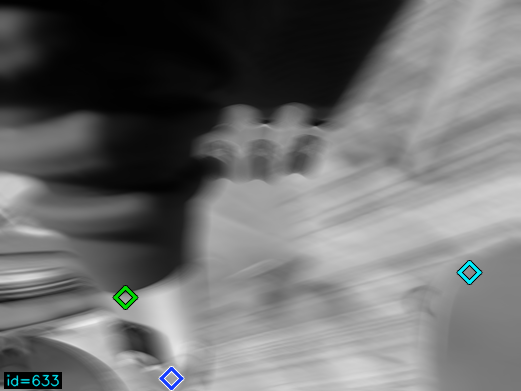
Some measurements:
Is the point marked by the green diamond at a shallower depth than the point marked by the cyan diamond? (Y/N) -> Y
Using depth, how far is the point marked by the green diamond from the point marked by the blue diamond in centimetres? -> 4.3 centimeters
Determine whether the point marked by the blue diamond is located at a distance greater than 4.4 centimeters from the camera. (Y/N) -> Y
